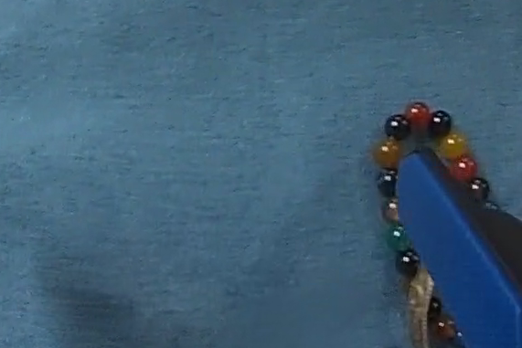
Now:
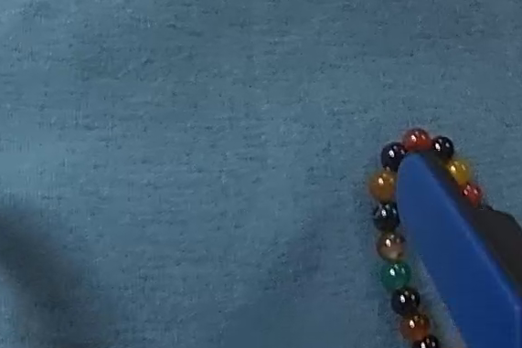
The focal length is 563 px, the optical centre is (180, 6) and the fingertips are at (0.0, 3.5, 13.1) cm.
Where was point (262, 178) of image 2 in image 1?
[275, 144]
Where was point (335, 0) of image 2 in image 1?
out of view
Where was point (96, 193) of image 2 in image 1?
[123, 154]
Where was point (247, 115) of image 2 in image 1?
[261, 88]
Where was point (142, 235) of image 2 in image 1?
[165, 193]
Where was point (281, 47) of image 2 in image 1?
[292, 28]
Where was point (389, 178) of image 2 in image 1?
[392, 146]
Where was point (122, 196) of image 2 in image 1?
[148, 158]
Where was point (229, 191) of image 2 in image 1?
[246, 155]
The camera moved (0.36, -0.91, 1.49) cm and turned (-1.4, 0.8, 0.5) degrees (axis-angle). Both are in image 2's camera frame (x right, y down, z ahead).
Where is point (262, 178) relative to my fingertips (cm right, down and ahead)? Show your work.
In image 1: (275, 144)
Lens distortion: small
Without the rotation = (275, 144) rotated by (1.4, -0.8, -0.5) degrees = (268, 128)
Disparity in y = 128 - 178 = -50 px
Pixels from centre = 128 - 6 = 122 px
Depth = (focal length · move down - pixels from centre · move ahead) / disparity = (563 · (-0.91) - 122 · 1.49) / (-50) = (-512.33 - 181.78) / (-50) = -694.11 / (-50) = 13.9 cm
Right of the camera ≈ 2.1 cm
Down from the camera ≈ 4.4 cm
From the fingertips = (right, down, depth) - fingertips = (2.1, 4.4, 13.9) - (0.0, 3.5, 13.1) = (2.1, 0.9, 0.8) cm
Between the fingers? maybe
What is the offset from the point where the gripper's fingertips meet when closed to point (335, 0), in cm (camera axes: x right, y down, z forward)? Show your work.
In image 1: out of view, so can't triangulate
Depth by eye ≈ 15.9 cm
Right of the camera = (x - centre x) · depth / focal length = (335 - 180) · 15.9 / 563 = 4.4 cm
Down from the camera = (y - centre y) · depth / focal length = (0 - 6) · 15.9 / 563 = -0.2 cm
From the fingertips = (right, down, depth) - fingertips = (4.4, -0.2, 15.9) - (0.0, 3.5, 13.1) = (4.4, -3.7, 2.8) cm
Between the fingers? no
